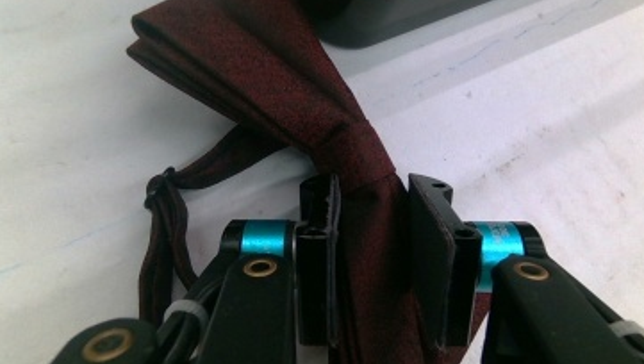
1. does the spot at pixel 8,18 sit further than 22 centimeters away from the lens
No.
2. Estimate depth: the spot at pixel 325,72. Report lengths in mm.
95 millimeters.
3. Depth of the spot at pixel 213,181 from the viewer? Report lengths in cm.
11.0 centimeters.
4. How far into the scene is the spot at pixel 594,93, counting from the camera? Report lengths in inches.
5.7 inches.
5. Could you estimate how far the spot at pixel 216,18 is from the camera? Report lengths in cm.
8.8 centimeters.
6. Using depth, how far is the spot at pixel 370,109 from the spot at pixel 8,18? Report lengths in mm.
108 millimeters.
